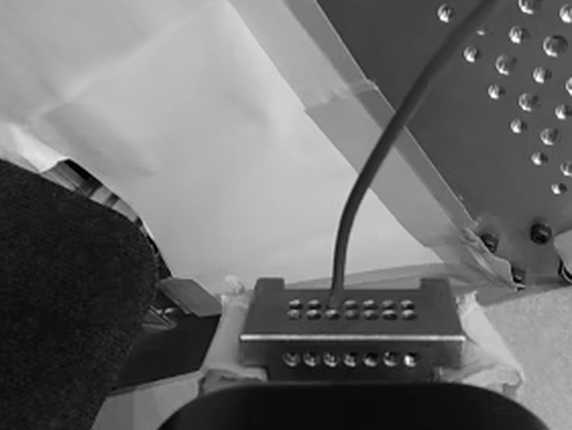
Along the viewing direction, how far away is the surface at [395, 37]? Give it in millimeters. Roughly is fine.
253
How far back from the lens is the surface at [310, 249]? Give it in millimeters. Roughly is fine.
411
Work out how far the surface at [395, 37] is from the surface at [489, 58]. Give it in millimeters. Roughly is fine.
39
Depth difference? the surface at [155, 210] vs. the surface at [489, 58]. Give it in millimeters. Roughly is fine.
248
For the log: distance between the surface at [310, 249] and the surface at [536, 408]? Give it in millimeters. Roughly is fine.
180
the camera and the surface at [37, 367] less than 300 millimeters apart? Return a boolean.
False
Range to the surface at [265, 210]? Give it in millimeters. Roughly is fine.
396
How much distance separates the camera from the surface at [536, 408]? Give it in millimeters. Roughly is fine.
384
